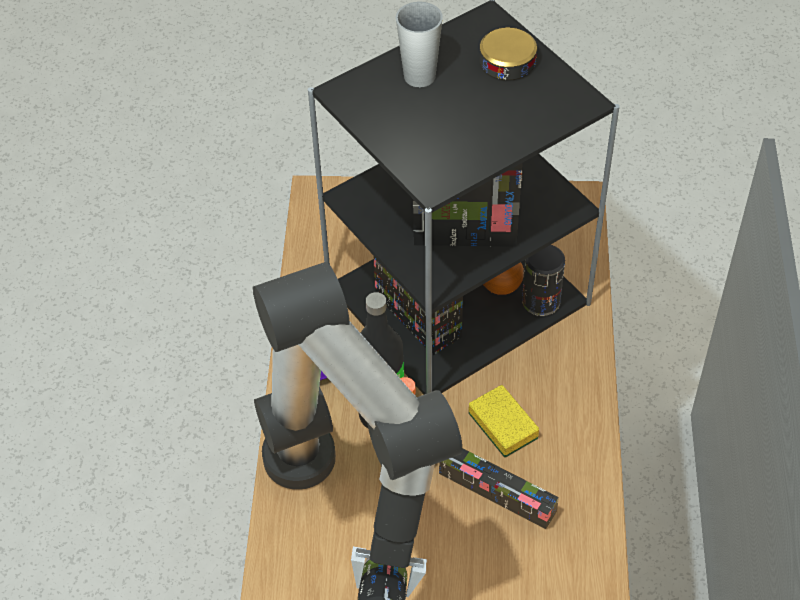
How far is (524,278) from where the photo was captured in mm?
2368

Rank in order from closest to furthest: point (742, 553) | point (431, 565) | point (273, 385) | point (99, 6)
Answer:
point (273, 385), point (431, 565), point (742, 553), point (99, 6)

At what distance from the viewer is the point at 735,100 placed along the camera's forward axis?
386.2cm

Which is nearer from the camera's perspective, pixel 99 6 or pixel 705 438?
pixel 705 438

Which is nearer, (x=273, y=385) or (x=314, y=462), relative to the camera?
(x=273, y=385)

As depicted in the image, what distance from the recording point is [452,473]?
220.8 centimetres

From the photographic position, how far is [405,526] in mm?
1830

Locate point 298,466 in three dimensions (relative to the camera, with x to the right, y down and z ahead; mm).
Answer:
(-159, 261, 2207)

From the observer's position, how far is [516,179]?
2081 mm

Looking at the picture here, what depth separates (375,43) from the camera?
4.031m

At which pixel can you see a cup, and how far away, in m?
[419, 41], 2.011 m

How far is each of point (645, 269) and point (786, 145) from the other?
0.594 meters

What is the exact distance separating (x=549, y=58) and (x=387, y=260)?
1.299 ft

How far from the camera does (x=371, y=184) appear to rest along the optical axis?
229.0cm

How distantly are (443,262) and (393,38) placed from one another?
6.506 ft

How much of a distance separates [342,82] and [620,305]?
1.510m

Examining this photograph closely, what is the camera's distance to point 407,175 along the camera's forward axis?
6.512 ft

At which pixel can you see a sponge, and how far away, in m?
(503, 421), 2.257 m

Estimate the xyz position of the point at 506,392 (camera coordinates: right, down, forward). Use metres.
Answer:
(0.174, 0.151, 2.291)
